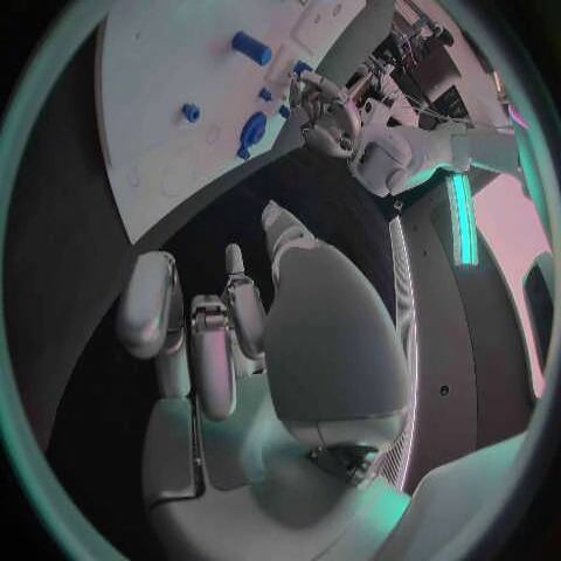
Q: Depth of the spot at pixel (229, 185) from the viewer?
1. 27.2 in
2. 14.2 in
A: 2
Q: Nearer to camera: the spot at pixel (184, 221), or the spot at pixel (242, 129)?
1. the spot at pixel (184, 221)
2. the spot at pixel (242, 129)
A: 2
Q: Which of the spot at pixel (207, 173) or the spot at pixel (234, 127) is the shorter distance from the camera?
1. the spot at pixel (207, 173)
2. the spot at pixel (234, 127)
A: 2
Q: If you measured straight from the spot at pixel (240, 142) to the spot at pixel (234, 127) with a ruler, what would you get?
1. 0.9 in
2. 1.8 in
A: 2
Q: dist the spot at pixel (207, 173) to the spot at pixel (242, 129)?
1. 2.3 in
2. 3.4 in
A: 2
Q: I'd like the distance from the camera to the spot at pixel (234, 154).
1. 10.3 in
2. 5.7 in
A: 1
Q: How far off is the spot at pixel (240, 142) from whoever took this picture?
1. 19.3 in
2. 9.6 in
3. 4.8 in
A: 2
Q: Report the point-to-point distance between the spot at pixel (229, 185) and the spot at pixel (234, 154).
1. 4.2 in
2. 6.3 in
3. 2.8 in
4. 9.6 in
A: 1
